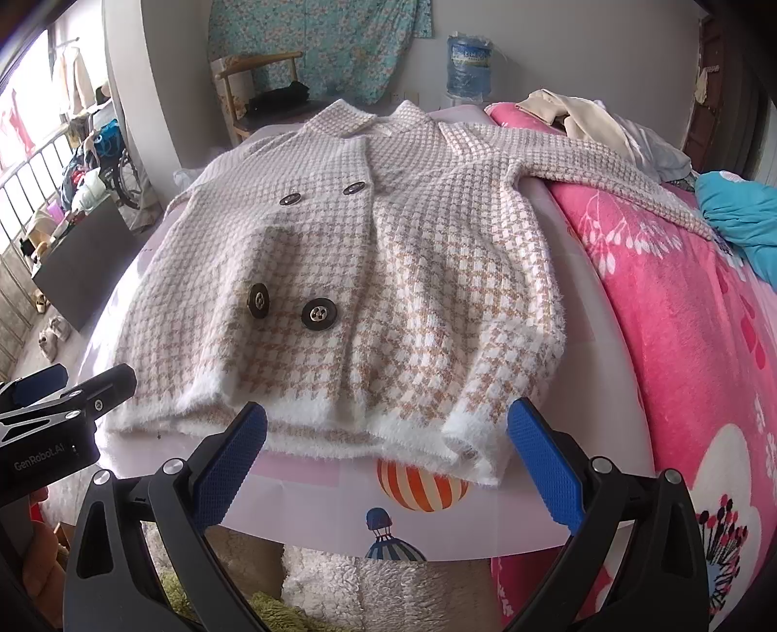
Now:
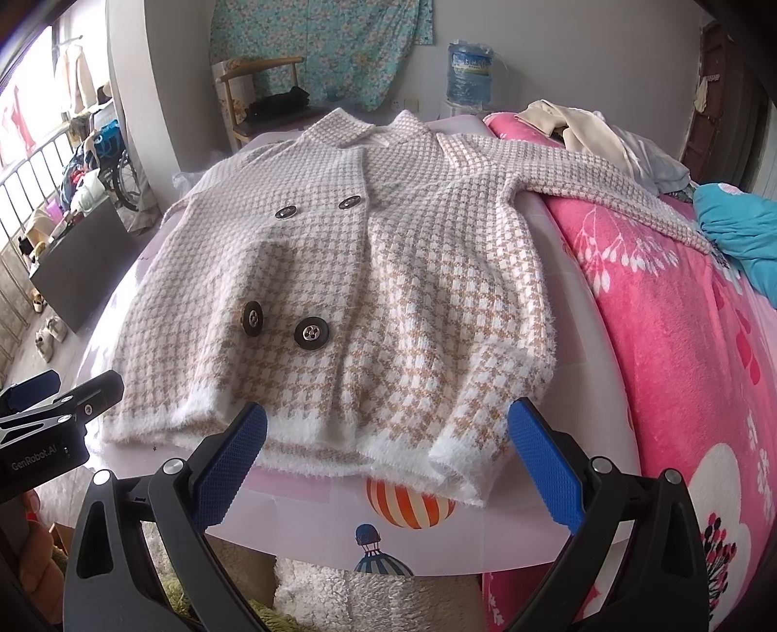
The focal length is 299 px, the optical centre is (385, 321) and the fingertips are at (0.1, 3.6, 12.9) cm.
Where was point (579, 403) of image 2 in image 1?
[589, 381]
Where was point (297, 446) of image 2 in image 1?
[306, 427]
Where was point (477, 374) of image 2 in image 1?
[487, 350]
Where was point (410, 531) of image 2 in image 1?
[422, 514]
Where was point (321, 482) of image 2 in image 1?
[330, 464]
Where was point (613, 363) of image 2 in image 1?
[621, 343]
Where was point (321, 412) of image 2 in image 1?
[330, 391]
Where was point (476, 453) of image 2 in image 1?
[490, 427]
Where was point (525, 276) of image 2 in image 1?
[531, 256]
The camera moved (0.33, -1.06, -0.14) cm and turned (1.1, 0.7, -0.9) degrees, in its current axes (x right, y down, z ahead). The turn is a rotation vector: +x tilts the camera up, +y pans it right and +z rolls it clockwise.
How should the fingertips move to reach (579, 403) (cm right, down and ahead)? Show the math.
Match in image 1: (589, 381)
Lens distortion: too large to triangulate
Depth ~ 18.2 cm
Right of the camera ~ 14.4 cm
Down from the camera ~ 6.1 cm
From the fingertips = (right, down, depth) - fingertips = (14.4, 6.1, 18.2) - (0.1, 3.6, 12.9) = (14.3, 2.5, 5.3) cm
Would the fingertips close on that exact spot? no
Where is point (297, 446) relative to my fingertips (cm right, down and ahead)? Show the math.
Match in image 1: (306, 427)
Lens distortion: too large to triangulate
Depth ~ 18.2 cm
Right of the camera ~ -5.9 cm
Down from the camera ~ 8.4 cm
From the fingertips = (right, down, depth) - fingertips = (-5.9, 8.4, 18.2) - (0.1, 3.6, 12.9) = (-6.0, 4.8, 5.3) cm
Would the fingertips close on that exact spot? no
